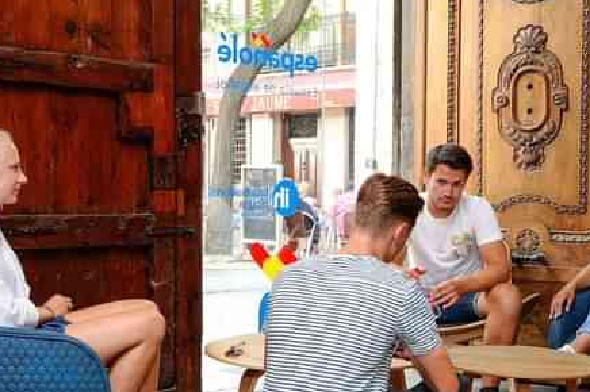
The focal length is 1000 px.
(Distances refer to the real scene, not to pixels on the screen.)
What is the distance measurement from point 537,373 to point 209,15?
8.37 feet

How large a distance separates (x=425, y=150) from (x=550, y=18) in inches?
38.2

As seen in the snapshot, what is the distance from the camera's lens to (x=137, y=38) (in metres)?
4.12

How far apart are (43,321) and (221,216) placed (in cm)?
180

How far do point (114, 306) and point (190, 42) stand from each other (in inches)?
53.8

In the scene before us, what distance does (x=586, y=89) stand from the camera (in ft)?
16.0

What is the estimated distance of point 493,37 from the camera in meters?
5.19

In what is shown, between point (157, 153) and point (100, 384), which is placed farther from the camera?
point (157, 153)

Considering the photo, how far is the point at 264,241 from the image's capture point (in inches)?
201

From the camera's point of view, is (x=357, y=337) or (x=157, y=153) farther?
(x=157, y=153)

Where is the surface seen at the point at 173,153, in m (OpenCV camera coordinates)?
(-0.50, -0.18, 4.20)

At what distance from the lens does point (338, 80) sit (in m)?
5.55

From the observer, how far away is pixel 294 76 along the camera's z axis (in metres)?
5.23

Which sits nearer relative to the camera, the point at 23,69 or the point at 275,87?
the point at 23,69

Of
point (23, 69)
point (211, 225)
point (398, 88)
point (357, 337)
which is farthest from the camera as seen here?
point (398, 88)

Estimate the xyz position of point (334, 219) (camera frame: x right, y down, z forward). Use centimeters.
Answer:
(22, 13, 543)

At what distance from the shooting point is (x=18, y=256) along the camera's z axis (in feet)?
12.3

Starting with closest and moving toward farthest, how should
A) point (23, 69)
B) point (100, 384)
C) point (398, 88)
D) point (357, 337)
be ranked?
point (357, 337), point (100, 384), point (23, 69), point (398, 88)

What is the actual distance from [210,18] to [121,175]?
44.1 inches

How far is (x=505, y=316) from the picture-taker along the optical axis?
13.3 ft

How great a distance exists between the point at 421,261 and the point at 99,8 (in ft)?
5.53

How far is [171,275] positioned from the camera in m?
4.22

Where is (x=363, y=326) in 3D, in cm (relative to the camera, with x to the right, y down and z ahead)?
(17, 32, 242)
